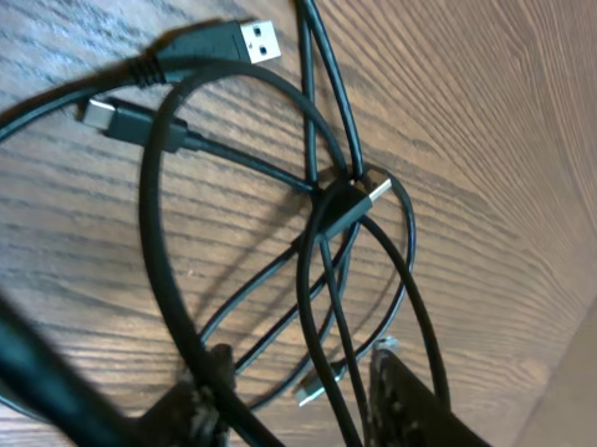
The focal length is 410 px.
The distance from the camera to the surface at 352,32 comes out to 16.7 centimetres.
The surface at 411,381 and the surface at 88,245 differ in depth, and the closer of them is the surface at 411,381.
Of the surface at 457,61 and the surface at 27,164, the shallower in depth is the surface at 27,164.
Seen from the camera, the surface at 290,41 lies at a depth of 15.1 centimetres.
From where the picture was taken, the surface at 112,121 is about 12.2 centimetres away.
